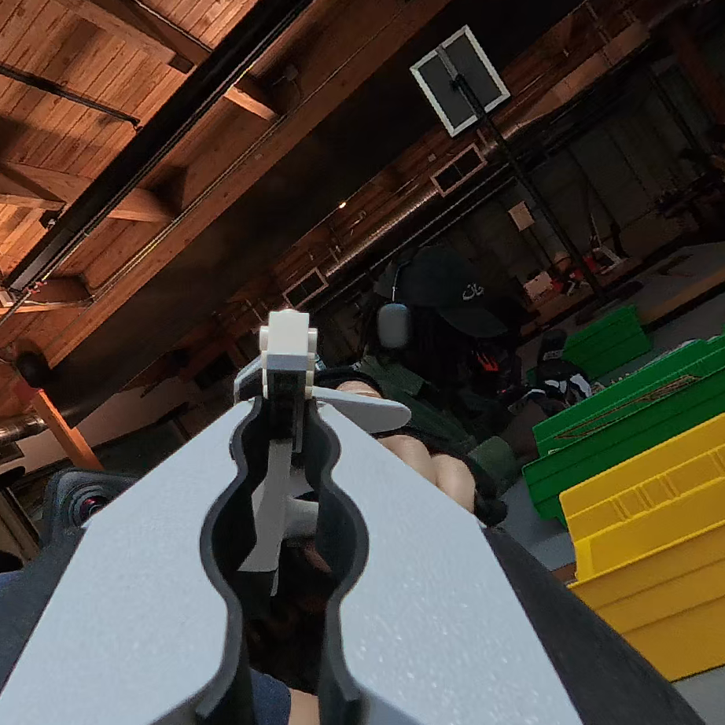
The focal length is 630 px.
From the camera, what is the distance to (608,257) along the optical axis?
472.0cm

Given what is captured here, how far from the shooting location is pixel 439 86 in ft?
8.39

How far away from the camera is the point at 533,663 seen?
0.07 meters

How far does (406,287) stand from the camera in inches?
52.70

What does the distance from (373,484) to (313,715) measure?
382mm

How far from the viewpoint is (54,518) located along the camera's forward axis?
25.2cm

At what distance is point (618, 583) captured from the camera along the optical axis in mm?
447

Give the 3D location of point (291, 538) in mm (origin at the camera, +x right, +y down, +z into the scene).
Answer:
(-24, 59, 199)

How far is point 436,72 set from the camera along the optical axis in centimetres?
255.7

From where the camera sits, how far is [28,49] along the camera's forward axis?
338.3 cm

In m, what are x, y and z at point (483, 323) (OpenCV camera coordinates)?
(0.232, -0.064, 1.342)

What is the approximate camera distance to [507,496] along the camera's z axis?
1100 mm

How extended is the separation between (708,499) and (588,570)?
131 millimetres

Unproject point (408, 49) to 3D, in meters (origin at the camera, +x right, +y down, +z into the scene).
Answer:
(0.277, -2.195, 5.071)
